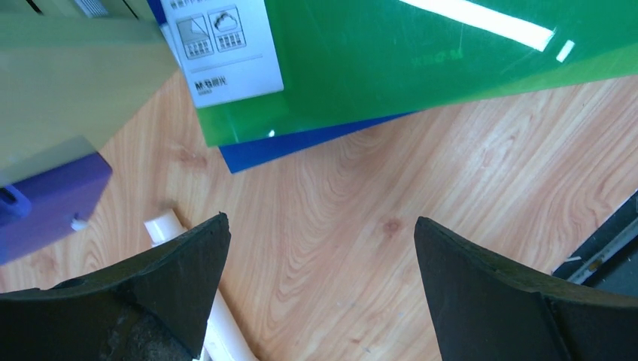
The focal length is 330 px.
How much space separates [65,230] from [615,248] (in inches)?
17.69

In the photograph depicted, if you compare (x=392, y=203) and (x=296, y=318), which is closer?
(x=392, y=203)

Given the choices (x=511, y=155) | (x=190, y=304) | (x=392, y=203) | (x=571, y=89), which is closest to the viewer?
(x=190, y=304)

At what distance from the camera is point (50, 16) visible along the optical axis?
0.436 feet

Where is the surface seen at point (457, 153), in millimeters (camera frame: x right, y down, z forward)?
(87, -20, 212)

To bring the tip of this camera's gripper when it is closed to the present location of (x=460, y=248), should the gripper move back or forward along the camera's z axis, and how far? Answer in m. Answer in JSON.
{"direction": "back", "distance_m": 0.046}

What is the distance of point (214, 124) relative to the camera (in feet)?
0.602

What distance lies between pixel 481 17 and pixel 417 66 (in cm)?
3.5

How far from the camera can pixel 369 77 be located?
0.547 ft

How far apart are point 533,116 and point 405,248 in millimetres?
125

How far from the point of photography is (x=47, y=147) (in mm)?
208

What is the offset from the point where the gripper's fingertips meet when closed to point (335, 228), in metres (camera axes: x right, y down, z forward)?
(0.010, 0.018, 0.109)

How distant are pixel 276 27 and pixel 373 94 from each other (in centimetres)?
6.0

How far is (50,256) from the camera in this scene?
0.364m

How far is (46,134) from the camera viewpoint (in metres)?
0.191

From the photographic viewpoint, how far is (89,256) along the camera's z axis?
0.348 meters

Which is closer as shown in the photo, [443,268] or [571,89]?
[443,268]

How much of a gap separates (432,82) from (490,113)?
0.057 meters

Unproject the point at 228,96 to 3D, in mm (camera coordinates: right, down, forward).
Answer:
(-53, -47, 177)

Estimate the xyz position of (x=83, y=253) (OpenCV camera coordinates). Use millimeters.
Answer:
(-261, 75, 347)

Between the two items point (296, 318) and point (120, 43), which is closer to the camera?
point (120, 43)

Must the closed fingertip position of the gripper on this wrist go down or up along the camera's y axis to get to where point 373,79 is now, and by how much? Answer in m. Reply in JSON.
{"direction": "up", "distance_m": 0.071}

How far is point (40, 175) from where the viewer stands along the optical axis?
24.3cm

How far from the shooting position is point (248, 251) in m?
0.291

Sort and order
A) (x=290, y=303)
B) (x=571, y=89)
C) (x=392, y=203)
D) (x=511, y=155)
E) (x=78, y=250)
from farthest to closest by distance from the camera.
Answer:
1. (x=78, y=250)
2. (x=290, y=303)
3. (x=392, y=203)
4. (x=511, y=155)
5. (x=571, y=89)

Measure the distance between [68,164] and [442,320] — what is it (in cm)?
29.6

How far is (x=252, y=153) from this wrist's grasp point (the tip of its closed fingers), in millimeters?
77
